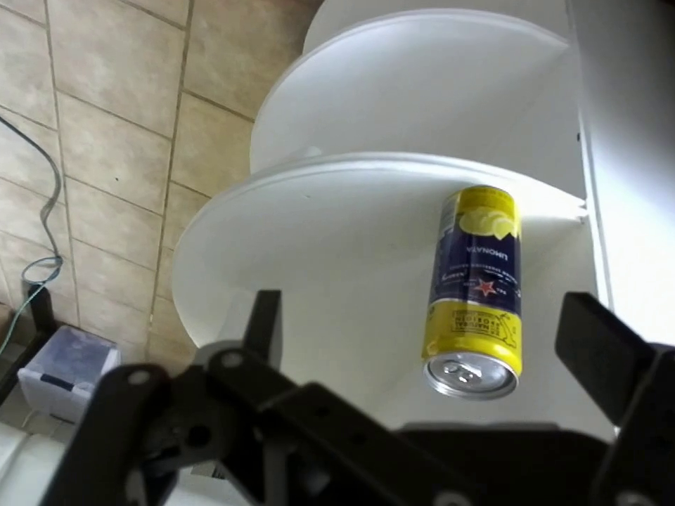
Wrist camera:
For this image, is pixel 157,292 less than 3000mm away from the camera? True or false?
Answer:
true
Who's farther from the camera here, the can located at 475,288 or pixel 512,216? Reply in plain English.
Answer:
Farther: pixel 512,216
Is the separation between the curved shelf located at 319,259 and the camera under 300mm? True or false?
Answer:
false
